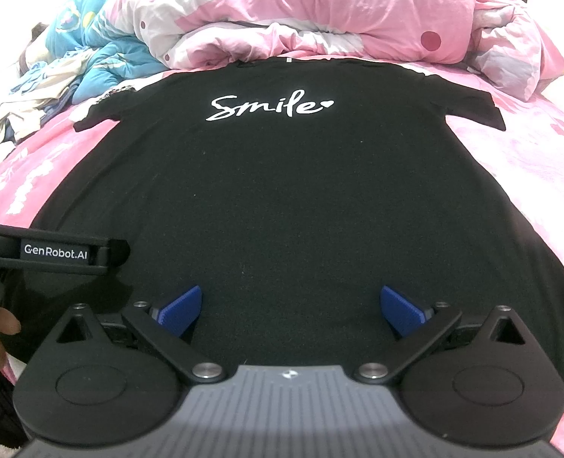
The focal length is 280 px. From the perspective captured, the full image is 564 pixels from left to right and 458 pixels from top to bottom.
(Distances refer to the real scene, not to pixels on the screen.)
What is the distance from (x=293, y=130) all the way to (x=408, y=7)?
0.41m

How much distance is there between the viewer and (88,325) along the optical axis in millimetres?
65

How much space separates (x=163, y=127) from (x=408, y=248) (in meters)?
0.30

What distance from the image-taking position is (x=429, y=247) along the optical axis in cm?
15.5

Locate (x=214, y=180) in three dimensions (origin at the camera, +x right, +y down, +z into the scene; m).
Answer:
(-0.056, -0.040, 0.225)

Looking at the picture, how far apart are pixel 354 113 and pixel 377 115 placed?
0.03m

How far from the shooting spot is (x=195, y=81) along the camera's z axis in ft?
1.41

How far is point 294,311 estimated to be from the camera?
0.14m

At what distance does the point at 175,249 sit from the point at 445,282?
167mm

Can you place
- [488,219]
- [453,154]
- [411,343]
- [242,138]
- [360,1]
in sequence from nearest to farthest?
1. [411,343]
2. [488,219]
3. [453,154]
4. [242,138]
5. [360,1]

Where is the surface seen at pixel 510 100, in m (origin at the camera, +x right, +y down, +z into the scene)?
(0.441, -0.247, 0.367)

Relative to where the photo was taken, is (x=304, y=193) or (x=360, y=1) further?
(x=360, y=1)

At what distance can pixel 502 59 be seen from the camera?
35.5 centimetres

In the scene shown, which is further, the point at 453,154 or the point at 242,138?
the point at 242,138

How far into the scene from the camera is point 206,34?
1.484 ft

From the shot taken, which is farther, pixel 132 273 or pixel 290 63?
pixel 290 63

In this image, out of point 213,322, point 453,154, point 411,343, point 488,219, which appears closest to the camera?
point 411,343

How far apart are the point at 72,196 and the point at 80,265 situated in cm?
15.5

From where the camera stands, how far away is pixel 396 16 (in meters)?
0.39

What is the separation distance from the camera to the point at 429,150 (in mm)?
227

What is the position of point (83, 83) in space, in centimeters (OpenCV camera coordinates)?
(-48.5, -34.7, 48.6)

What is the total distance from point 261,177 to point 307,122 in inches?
4.03

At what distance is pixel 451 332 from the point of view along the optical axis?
7.0 cm
